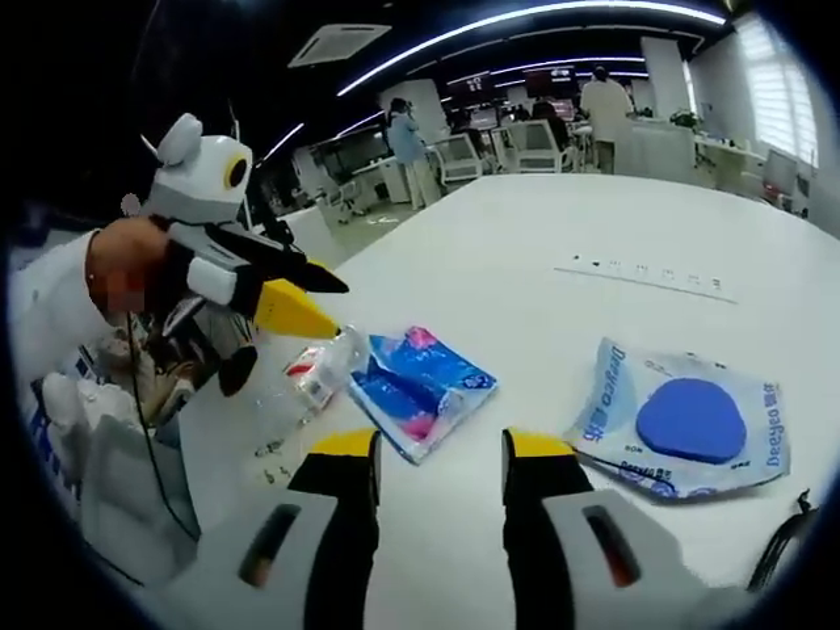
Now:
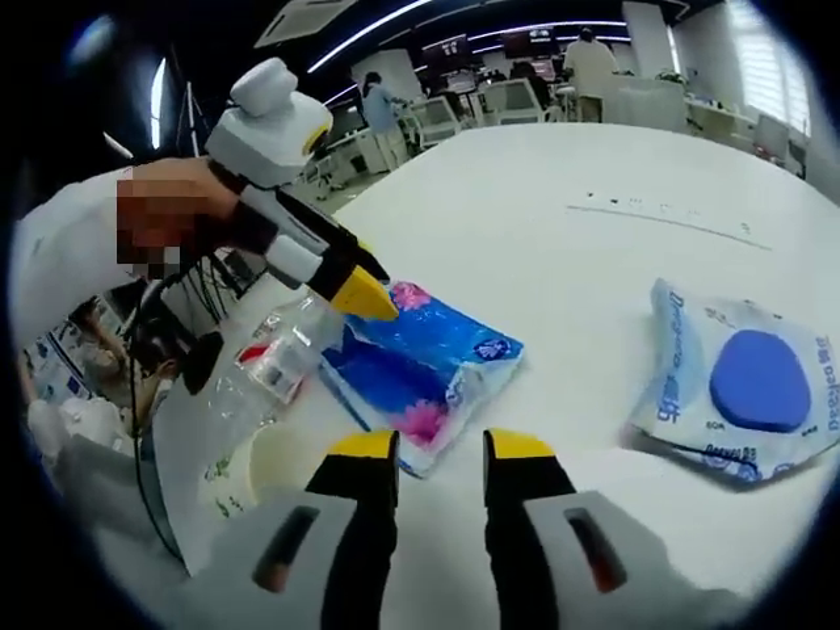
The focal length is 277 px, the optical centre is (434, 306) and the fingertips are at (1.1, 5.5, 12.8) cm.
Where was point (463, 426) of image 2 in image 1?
[449, 431]
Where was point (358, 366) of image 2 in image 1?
[378, 385]
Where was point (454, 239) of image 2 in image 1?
[459, 293]
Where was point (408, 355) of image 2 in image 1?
[417, 380]
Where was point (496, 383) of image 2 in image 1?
[473, 404]
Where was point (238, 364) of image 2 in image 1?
[286, 376]
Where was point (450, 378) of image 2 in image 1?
[441, 398]
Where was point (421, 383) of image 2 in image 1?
[423, 400]
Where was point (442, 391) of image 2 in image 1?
[436, 407]
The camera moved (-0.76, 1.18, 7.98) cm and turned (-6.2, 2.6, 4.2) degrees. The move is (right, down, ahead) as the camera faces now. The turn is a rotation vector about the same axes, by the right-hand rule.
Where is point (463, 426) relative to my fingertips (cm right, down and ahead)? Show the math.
Match in image 1: (449, 431)
Lens distortion: too large to triangulate
Depth ≈ 14.3 cm
Right of the camera ≈ 1.6 cm
Down from the camera ≈ 6.7 cm
From the fingertips = (right, down, depth) - fingertips = (1.6, 6.7, 14.3) - (1.1, 5.5, 12.8) = (0.5, 1.2, 1.5) cm
Between the fingers? no
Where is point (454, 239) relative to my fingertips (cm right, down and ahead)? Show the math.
Match in image 1: (459, 293)
Lens distortion: too large to triangulate
Depth ≈ 30.1 cm
Right of the camera ≈ 2.3 cm
Down from the camera ≈ -7.5 cm
From the fingertips = (right, down, depth) - fingertips = (2.3, -7.5, 30.1) - (1.1, 5.5, 12.8) = (1.2, -13.0, 17.3) cm
Between the fingers? no
